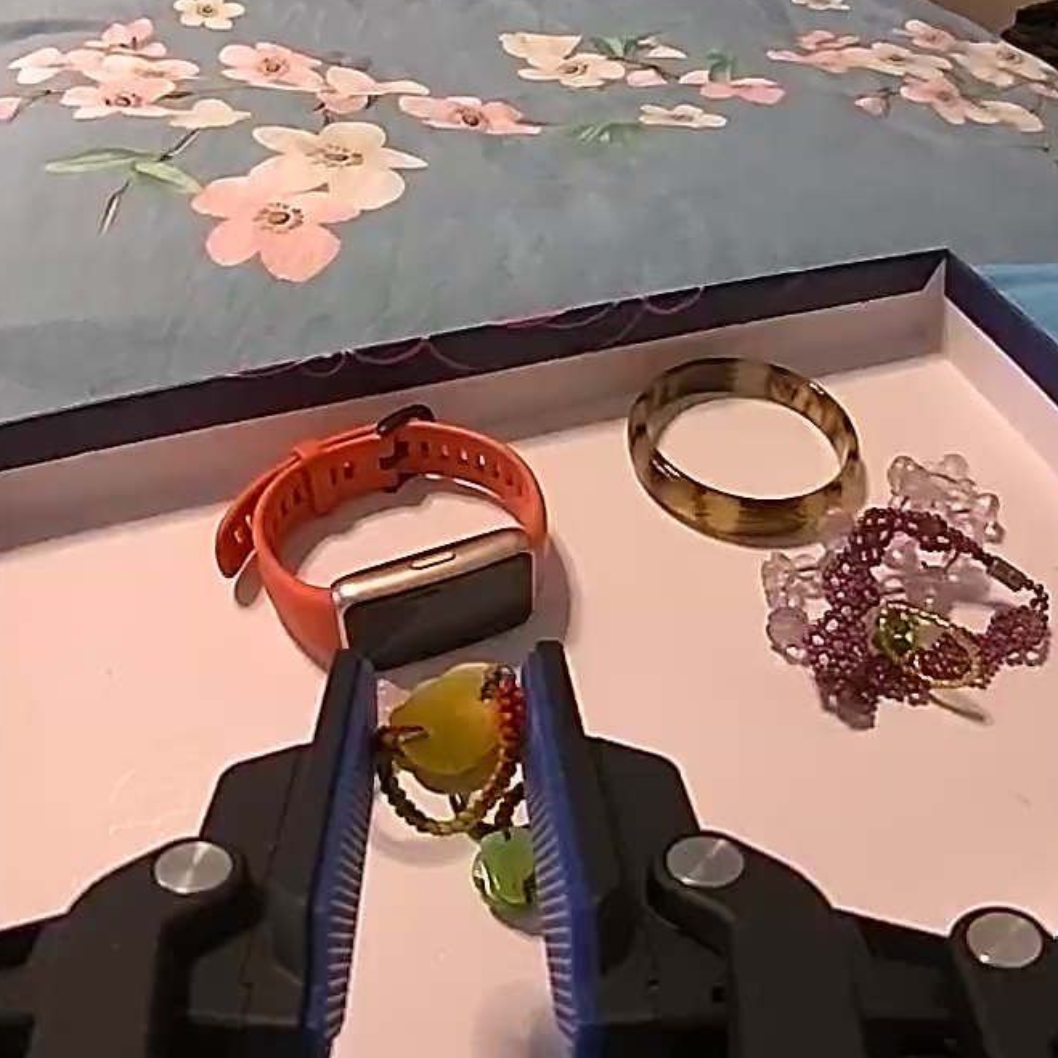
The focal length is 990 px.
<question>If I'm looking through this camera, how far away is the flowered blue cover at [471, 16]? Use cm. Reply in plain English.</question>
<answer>The flowered blue cover at [471, 16] is at a depth of 85.4 cm.</answer>
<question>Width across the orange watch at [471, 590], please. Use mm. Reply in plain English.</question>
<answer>Width-wise, the orange watch at [471, 590] comes in at 67 mm.</answer>
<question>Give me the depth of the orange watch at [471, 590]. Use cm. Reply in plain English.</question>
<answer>From the lens, the orange watch at [471, 590] is about 20.0 cm away.</answer>
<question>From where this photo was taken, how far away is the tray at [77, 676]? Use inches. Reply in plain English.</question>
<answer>From the viewpoint of this photo, the tray at [77, 676] is 8.1 in away.</answer>
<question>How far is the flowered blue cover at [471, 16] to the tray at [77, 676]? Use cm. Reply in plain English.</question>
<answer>A straight line from the flowered blue cover at [471, 16] to the tray at [77, 676] would be 78.6 cm long.</answer>
